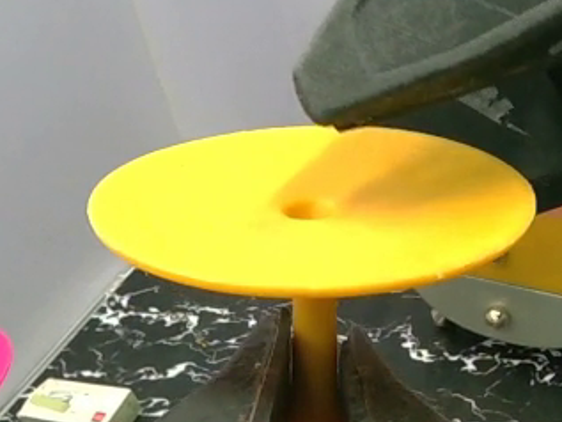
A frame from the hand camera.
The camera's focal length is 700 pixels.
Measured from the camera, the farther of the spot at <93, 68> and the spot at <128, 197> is the spot at <93, 68>.
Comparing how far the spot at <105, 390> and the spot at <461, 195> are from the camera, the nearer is the spot at <461, 195>.
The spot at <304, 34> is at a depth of 35.1 inches.
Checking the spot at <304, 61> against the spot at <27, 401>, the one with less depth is the spot at <304, 61>.
